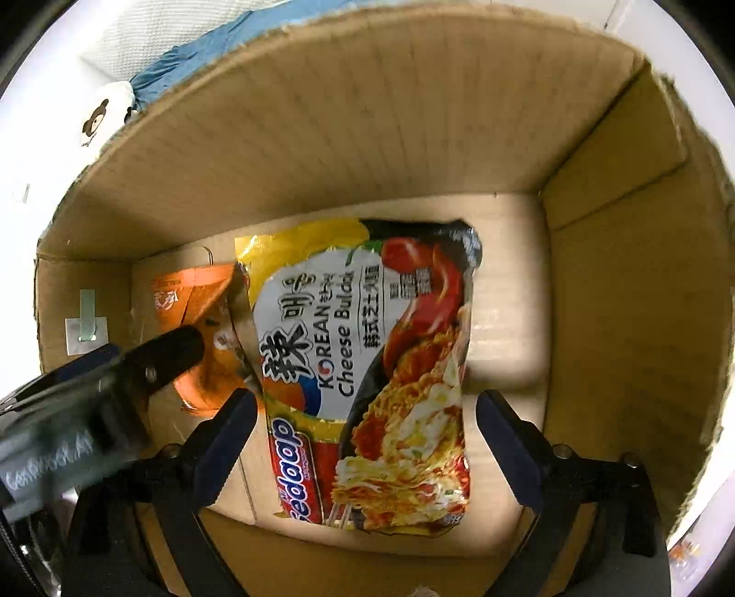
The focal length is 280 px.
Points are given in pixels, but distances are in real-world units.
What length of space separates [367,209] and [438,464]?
13.0 centimetres

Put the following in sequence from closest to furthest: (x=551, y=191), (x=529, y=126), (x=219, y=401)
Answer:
(x=529, y=126) < (x=551, y=191) < (x=219, y=401)

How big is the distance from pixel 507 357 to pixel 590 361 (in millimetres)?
48

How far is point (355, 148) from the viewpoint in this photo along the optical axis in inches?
3.52

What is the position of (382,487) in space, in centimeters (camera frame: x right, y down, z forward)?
(0.8, 8.3, 11.5)

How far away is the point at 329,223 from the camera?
0.433 feet

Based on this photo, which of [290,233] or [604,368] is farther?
[290,233]

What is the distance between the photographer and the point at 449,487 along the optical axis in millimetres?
113

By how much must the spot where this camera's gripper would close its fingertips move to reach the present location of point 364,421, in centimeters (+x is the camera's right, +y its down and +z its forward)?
(-0.2, 1.0, -1.6)

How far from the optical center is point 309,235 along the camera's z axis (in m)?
0.14

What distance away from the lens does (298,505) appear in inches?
4.94

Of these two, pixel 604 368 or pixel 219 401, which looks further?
pixel 219 401

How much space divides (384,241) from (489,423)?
0.09 m

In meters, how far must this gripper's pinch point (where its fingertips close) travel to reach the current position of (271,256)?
0.08

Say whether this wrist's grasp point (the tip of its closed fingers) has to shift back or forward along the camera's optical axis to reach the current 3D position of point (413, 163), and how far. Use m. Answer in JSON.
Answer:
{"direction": "back", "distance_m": 0.028}

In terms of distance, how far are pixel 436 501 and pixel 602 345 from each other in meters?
0.10

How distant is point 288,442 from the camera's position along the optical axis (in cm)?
12.2

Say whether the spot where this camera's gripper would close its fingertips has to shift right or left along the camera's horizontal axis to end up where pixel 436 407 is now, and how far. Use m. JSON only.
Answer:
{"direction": "right", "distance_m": 0.028}

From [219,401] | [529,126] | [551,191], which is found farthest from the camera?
[219,401]

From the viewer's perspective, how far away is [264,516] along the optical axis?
0.18 meters

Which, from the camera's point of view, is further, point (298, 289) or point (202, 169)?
point (298, 289)

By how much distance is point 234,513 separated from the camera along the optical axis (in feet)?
0.63

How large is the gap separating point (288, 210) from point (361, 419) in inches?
4.41

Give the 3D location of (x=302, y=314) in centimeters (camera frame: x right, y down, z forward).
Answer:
(-2.7, 0.1, 12.1)

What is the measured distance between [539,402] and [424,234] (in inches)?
4.41

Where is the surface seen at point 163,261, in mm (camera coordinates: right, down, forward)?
(-164, -42, 184)

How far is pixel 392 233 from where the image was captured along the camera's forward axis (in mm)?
123
